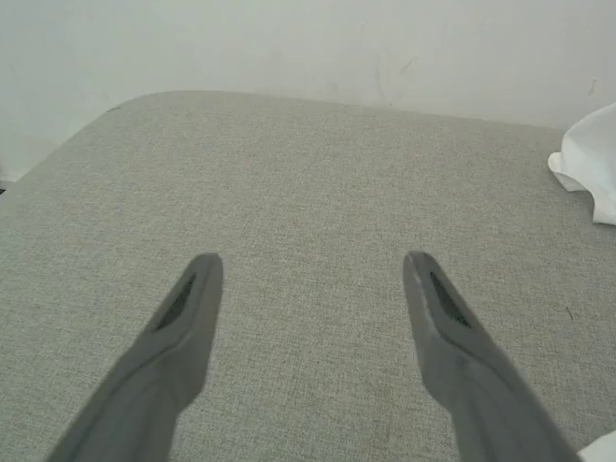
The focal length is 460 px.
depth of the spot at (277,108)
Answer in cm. approximately 46.9 centimeters
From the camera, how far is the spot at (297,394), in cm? approximately 22.6 centimeters
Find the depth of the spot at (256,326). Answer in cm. approximately 25.3 centimeters
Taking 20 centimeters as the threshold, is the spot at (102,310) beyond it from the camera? yes
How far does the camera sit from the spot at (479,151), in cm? approximately 38.2 centimeters
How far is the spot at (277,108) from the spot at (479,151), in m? approximately 0.206 meters
